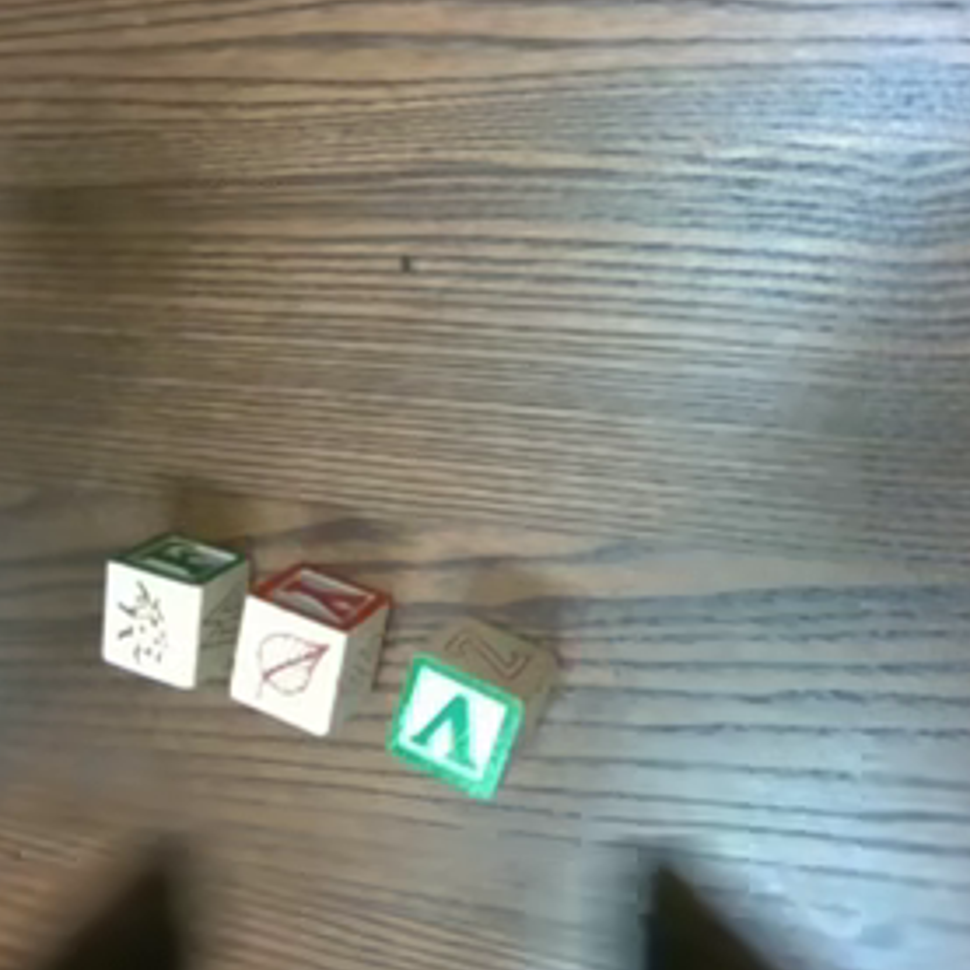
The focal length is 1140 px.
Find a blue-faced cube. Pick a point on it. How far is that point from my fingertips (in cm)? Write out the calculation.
Where the fingertips would meet: pixel (400, 895), depth ≈ 9.5 cm
Blue-faced cube: pixel (176, 586), depth ≈ 30.2 cm
Forward = object depth − fingertip depth = 30.2 − 9.5 = 20.7 cm
Right of the fingertips ≈ -6.0 cm
Down from the fingertips ≈ -0.6 cm
Distance = √(forward² + right² + down²) = √(20.7² + (-6.0)² + (-0.6)²) = 21.6 cm
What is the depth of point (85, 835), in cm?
37.9
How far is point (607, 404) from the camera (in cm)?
27.5
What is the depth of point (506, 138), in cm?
27.1
